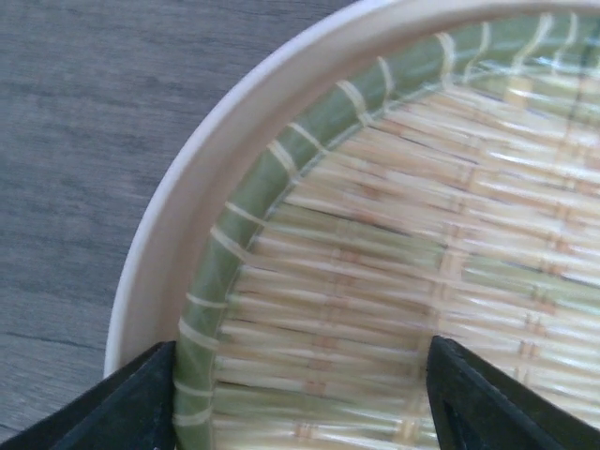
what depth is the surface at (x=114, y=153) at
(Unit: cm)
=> 13.1 cm.
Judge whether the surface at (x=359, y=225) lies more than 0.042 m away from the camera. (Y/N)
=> Y.
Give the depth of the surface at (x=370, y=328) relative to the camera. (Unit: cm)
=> About 9.6 cm.
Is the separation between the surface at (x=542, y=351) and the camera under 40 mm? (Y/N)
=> N.
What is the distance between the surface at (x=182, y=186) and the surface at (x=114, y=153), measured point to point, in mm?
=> approx 56 mm
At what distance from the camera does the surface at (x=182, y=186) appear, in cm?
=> Looks like 9.2 cm.
